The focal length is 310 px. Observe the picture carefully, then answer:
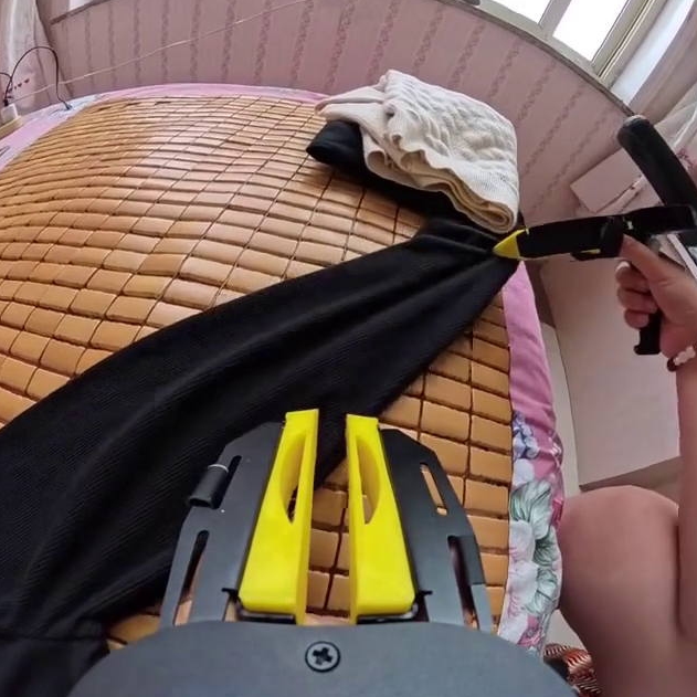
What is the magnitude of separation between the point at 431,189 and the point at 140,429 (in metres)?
0.418

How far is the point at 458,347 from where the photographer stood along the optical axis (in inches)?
11.80

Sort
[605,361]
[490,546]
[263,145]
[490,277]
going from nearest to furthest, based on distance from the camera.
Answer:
[490,546] < [490,277] < [263,145] < [605,361]

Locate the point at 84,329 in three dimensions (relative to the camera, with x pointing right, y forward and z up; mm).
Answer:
(-233, 218, 29)

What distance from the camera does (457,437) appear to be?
0.812ft

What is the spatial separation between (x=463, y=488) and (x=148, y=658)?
0.242 metres

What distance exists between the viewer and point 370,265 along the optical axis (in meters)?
0.301

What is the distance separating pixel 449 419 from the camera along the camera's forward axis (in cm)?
25.4

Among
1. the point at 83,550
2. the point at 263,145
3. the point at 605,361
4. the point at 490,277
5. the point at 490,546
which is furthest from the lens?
the point at 605,361

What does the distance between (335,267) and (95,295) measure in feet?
0.760

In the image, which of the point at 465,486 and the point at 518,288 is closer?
the point at 465,486

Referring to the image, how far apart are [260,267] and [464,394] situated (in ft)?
0.737

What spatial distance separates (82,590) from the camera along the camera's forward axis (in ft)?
0.361

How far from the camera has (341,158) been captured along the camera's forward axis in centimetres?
38.5

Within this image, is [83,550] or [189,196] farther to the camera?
[189,196]

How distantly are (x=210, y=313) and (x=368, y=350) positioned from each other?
0.132m

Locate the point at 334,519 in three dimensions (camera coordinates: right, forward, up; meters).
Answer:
(-0.009, 0.189, -0.116)

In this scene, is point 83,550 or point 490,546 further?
point 490,546

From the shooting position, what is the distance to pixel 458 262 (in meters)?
0.332

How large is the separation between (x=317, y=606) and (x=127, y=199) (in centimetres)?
48.0

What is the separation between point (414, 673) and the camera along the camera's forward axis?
3.2 cm

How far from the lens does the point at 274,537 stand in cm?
6.4

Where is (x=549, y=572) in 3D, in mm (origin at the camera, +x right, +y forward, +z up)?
(199, 207, -201)
